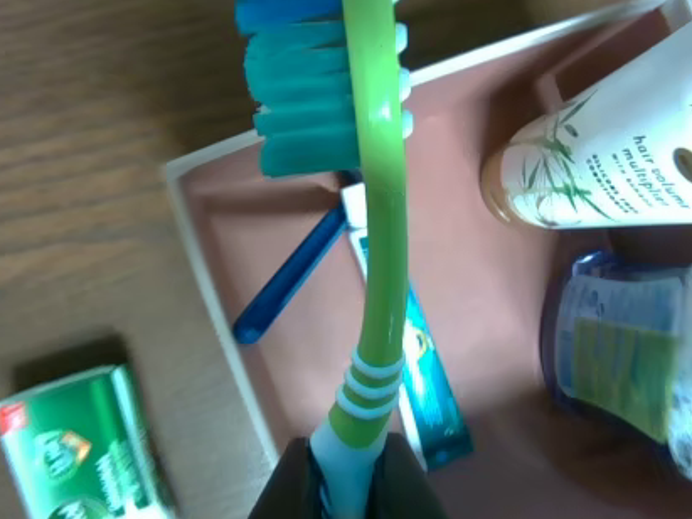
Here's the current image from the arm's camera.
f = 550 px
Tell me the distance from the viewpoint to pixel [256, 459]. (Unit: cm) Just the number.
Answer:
26.4
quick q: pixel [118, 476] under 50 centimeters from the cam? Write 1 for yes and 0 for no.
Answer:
1
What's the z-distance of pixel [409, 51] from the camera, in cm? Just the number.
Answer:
27.3
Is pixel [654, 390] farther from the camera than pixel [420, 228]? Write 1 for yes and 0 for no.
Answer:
0
